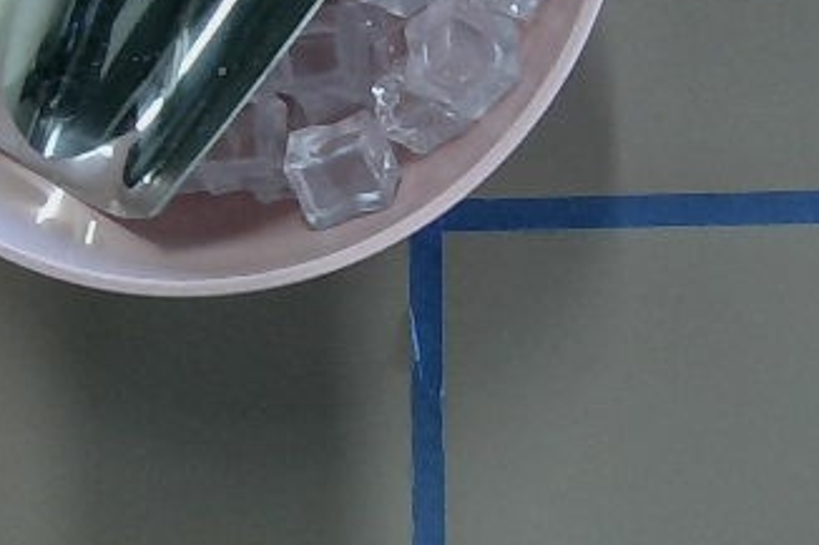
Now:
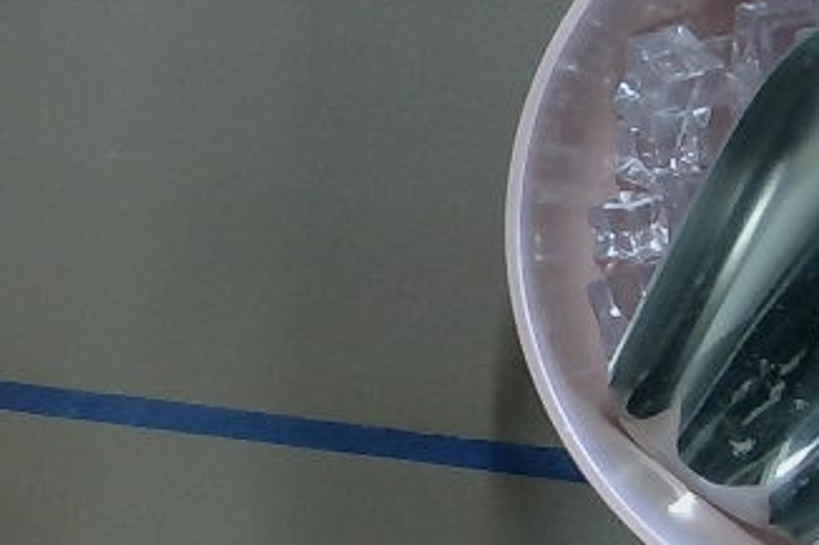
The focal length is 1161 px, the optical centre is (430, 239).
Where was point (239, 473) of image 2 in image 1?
out of view
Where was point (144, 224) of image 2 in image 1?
out of view
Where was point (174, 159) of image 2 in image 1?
out of view
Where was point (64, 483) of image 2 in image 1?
out of view
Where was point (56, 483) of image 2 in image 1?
out of view
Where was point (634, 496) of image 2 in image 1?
out of view
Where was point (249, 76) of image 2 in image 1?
out of view
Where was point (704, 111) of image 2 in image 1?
out of view
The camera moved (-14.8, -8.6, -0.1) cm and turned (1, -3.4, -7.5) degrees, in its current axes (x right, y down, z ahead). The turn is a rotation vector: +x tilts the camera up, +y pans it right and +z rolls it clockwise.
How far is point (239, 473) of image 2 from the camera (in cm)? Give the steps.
In image 1: out of view, so can't triangulate
Depth: about 38.9 cm
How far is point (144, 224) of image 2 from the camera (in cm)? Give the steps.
In image 1: out of view, so can't triangulate
Depth: about 39.6 cm
